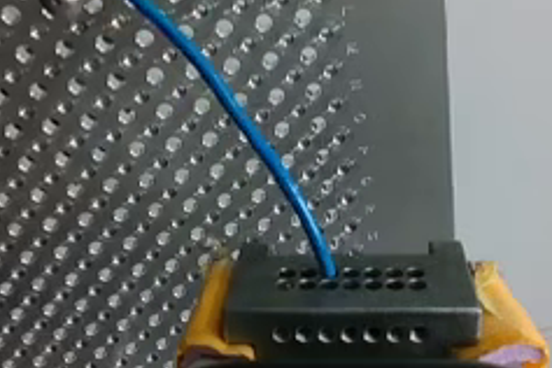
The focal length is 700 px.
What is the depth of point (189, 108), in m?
0.375
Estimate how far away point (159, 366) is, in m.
0.467
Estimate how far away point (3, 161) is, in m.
0.383
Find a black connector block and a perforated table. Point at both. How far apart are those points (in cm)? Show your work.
Black connector block: pixel (355, 296), depth ≈ 11.4 cm
Perforated table: pixel (15, 238), depth ≈ 40.8 cm
Gap in the image plane ≈ 19.1 cm
Depth gap = 40.8 − 11.4 = 29.4 cm
Distance = √(gap in the image plane² + depth gap²) = √(19.1² + 29.4²) = 35.1 cm
